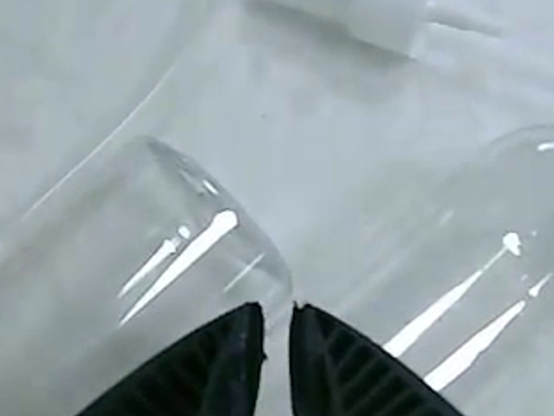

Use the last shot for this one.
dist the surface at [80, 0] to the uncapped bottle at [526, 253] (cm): 15
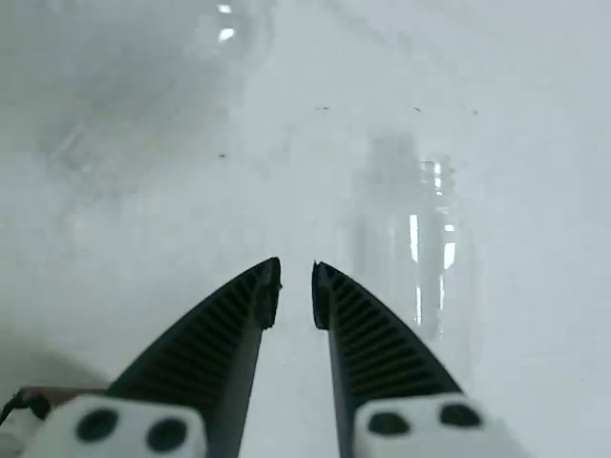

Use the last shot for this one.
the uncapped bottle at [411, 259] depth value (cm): 22
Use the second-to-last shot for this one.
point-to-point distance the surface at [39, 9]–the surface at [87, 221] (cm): 7
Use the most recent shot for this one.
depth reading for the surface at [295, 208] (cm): 21
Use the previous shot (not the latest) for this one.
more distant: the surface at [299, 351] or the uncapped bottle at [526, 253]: uncapped bottle at [526, 253]
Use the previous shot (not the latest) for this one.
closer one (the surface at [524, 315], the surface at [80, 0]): surface at [524, 315]
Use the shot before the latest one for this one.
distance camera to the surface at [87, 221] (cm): 21
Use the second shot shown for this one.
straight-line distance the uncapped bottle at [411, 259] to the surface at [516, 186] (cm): 6
